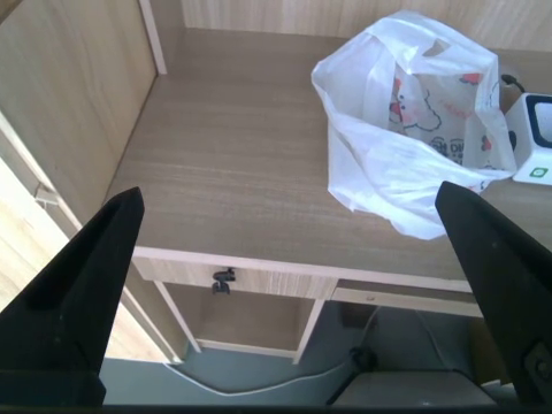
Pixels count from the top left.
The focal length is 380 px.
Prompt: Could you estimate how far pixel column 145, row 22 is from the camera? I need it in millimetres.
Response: 551 millimetres

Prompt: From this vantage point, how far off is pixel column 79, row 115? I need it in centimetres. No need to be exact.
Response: 40 centimetres

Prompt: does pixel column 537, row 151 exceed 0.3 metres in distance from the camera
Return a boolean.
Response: True

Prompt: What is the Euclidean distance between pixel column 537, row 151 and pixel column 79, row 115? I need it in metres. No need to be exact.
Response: 0.54 metres

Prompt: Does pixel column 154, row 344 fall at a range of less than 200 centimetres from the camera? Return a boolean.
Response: True

